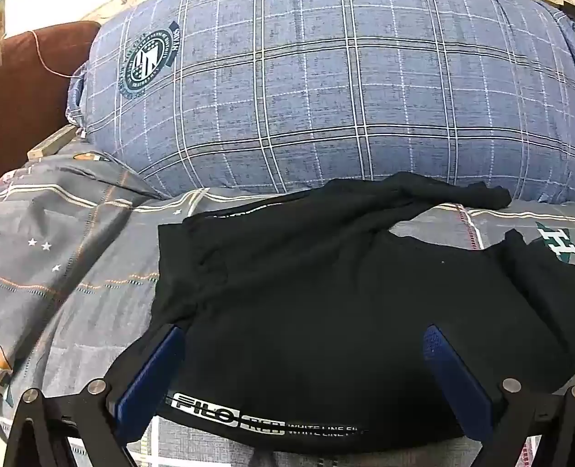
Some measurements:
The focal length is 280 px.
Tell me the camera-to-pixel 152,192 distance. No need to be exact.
52 centimetres

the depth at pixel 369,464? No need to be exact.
13 centimetres

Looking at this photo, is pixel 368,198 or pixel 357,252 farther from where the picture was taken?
pixel 368,198

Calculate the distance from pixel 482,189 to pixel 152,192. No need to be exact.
60 centimetres

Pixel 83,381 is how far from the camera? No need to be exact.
19 centimetres

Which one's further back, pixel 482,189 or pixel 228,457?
pixel 482,189

